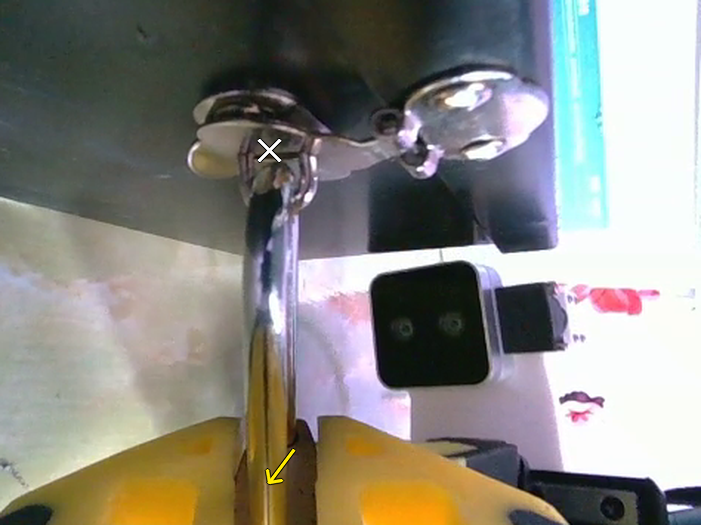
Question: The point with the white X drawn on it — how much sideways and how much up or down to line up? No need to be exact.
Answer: Left: 0.00 m / up: 0.05 m.

